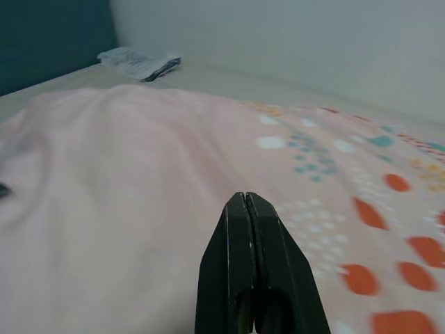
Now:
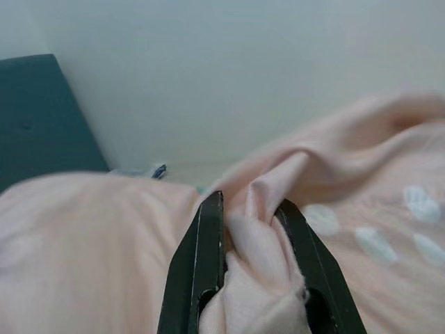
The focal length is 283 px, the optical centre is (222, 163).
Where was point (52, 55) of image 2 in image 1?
out of view
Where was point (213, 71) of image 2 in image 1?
out of view
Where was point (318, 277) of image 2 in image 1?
on the gripper
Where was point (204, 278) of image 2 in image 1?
on the gripper
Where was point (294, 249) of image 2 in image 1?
on the gripper
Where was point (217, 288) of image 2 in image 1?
on the gripper
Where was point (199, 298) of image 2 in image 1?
on the gripper
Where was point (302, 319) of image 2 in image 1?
out of view
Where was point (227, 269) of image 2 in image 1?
on the gripper
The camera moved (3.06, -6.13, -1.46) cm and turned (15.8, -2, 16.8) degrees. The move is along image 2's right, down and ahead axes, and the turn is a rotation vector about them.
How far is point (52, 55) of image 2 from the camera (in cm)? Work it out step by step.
Same point in image 1: out of view, so can't triangulate
Depth ≈ 96.5 cm
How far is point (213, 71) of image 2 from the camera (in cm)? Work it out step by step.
Same point in image 1: out of view, so can't triangulate
Depth ≈ 82.6 cm
